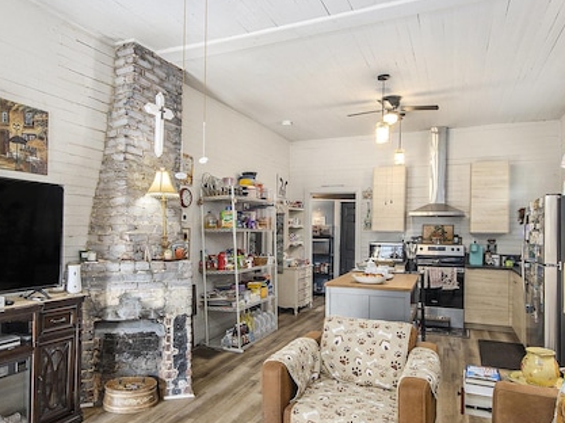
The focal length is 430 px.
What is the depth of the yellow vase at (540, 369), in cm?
220.5
